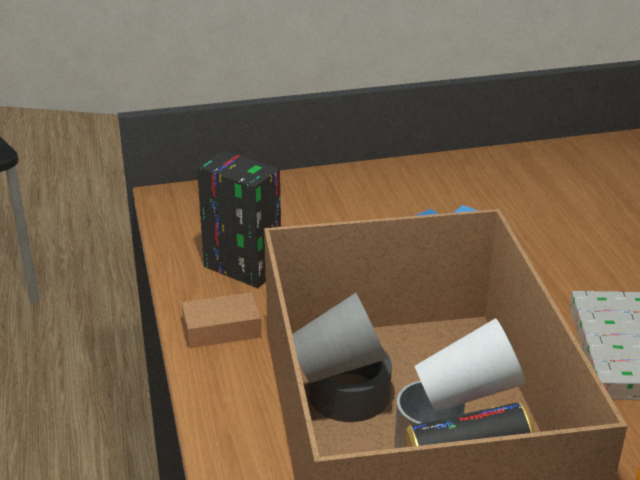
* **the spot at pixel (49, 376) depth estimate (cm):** 264
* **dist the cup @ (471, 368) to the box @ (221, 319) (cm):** 39
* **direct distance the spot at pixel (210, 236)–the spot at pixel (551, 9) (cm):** 232
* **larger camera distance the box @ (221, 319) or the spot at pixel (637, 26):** spot at pixel (637, 26)
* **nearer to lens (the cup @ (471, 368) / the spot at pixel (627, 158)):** cup @ (471, 368)
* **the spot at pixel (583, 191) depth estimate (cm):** 168
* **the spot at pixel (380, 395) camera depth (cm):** 122
